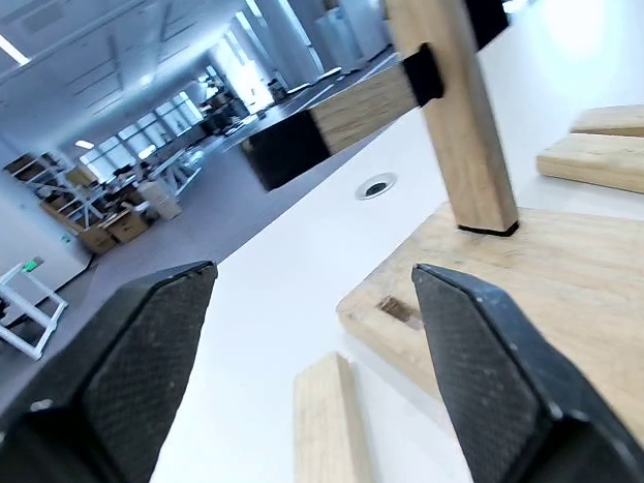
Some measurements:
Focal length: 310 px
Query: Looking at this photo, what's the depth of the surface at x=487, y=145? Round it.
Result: 18 centimetres, roughly.
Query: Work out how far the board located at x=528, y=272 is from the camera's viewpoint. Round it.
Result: About 18 centimetres.
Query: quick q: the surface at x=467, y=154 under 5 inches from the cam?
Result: No.
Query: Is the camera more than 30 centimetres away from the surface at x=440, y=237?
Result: No.
